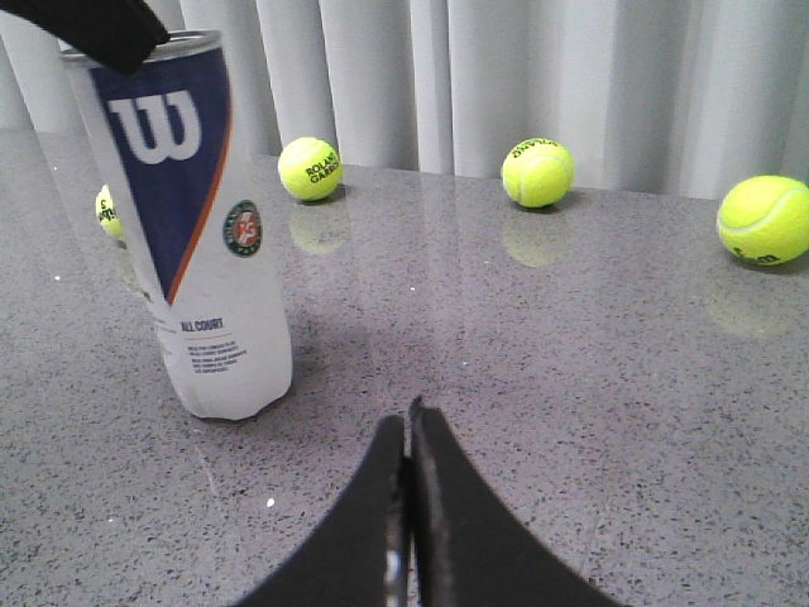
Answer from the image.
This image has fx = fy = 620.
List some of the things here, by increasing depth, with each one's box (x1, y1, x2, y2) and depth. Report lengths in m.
- yellow tennis ball: [717, 176, 809, 266]; 0.454 m
- yellow tennis ball: [501, 138, 574, 207]; 0.584 m
- yellow tennis ball: [95, 185, 125, 242]; 0.594 m
- yellow tennis ball: [278, 137, 344, 201]; 0.651 m

